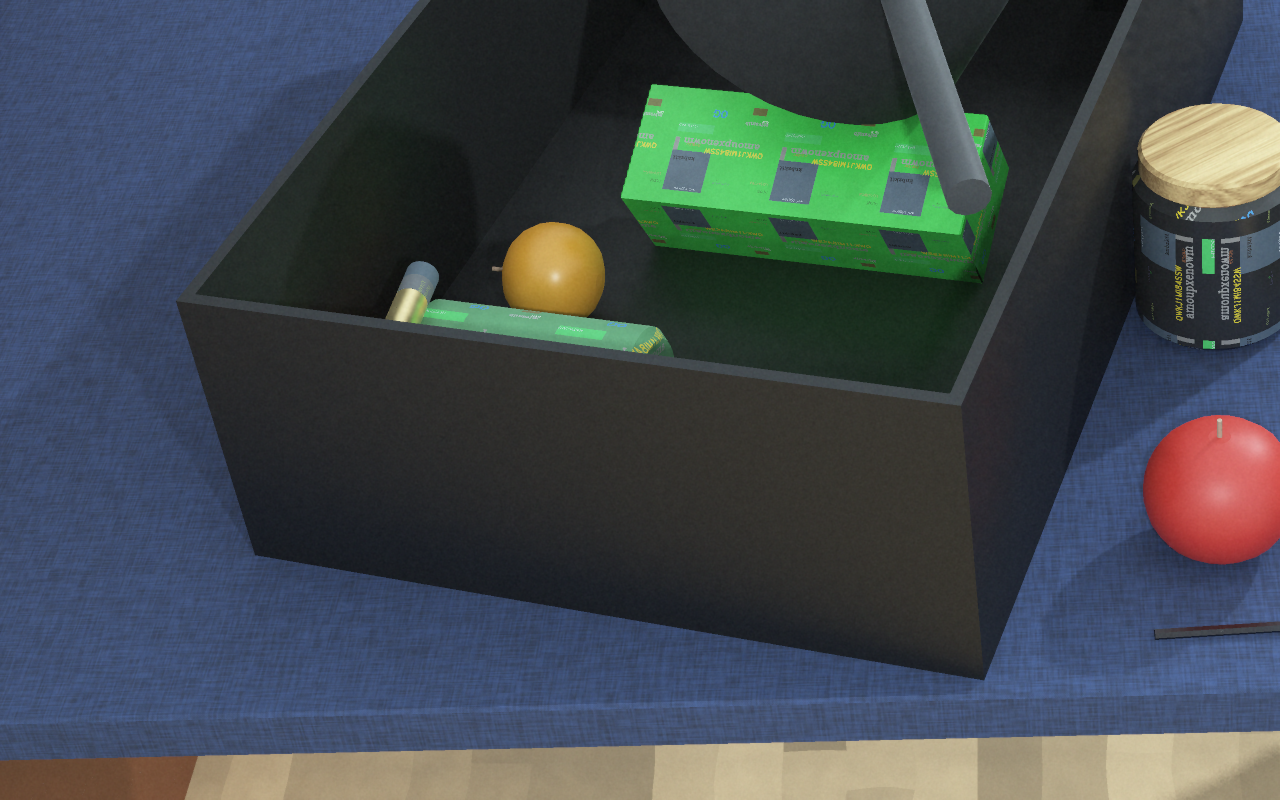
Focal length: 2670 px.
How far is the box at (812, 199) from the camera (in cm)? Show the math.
Actual size ≈ 8.5 cm
Endpoints: (805, 262), (821, 121)
Size in the image = √((821 − 805)² + (262 − 121)²) = 142 px
Distance = focal length × actual size ÷ size in the image = 2670 × 8.5 ÷ 142 = 159.8 cm
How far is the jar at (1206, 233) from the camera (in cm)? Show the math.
Actual size ≈ 13.0 cm
Endpoints: (1206, 104), (1206, 349)
Size in the image = 349 − 104 = 245 px
Distance = focal length × actual size ÷ size in the image = 2670 × 13.0 ÷ 245 = 141.7 cm
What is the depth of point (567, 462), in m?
1.283
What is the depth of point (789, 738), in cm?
129.5
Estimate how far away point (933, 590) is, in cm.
124.6
